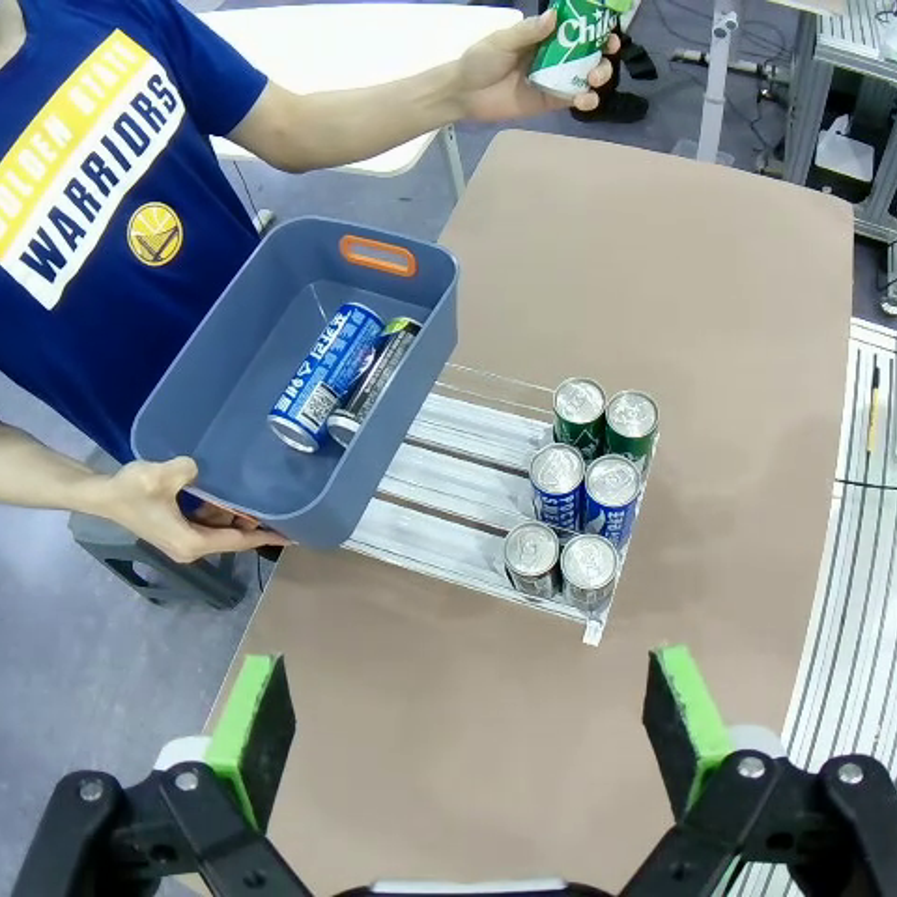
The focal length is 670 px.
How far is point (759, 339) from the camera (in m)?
0.809
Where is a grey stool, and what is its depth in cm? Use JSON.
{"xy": [208, 580], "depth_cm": 156.1}
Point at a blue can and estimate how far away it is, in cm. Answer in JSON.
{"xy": [341, 355], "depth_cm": 56.3}
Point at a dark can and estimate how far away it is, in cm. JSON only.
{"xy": [555, 468], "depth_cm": 61.7}
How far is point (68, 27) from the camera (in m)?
0.457
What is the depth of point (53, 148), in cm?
47.4
